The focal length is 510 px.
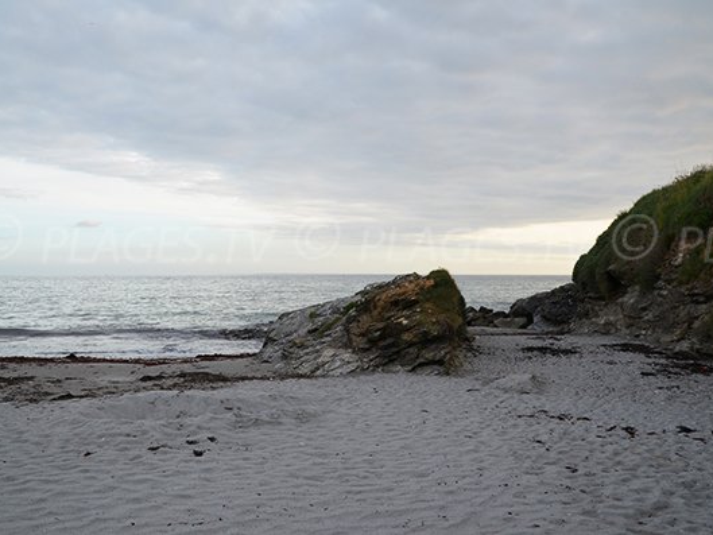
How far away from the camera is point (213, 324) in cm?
4170

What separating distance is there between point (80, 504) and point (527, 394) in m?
9.65

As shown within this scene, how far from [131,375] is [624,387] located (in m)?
14.9

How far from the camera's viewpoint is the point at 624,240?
24518mm

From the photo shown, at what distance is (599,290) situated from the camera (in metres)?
24.7

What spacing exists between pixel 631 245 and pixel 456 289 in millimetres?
10525

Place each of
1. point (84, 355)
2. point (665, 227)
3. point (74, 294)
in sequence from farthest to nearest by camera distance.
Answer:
point (74, 294) > point (84, 355) > point (665, 227)

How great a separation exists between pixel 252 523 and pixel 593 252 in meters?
26.3

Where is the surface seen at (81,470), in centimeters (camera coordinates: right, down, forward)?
(-384, 284, 707)

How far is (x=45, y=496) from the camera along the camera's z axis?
6.22 meters

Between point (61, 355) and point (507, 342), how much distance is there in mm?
21249

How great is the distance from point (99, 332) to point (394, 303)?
26.3m

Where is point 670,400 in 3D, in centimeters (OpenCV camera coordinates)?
(722, 307, 1168)

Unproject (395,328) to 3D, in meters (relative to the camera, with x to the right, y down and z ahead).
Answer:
(1.25, 1.95, 16.27)

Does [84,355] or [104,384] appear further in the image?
[84,355]

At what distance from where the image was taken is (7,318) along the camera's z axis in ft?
139

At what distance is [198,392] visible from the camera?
11.3 meters

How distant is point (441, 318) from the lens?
1638 centimetres

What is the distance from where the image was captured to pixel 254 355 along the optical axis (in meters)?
21.7

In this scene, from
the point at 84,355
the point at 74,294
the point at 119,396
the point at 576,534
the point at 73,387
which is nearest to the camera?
the point at 576,534

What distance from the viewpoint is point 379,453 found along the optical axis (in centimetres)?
804

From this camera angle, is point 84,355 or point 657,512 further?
point 84,355

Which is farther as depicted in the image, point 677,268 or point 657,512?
point 677,268
